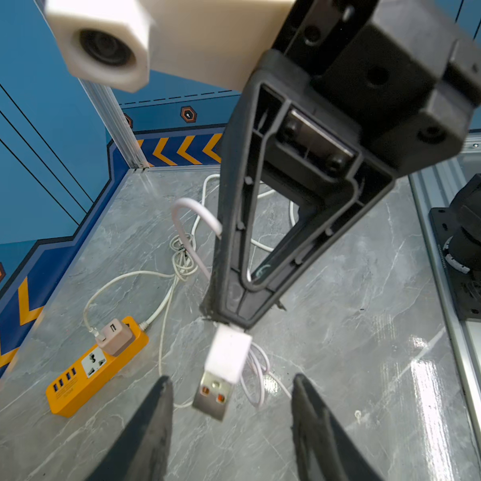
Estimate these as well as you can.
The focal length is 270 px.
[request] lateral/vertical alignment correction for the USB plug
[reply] Left: 0.3 centimeters, up: 0.8 centimeters
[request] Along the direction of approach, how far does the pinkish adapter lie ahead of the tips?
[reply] 23.4 centimeters
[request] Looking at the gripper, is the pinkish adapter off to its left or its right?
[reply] Left
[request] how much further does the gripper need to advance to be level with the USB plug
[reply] 0.7 centimeters
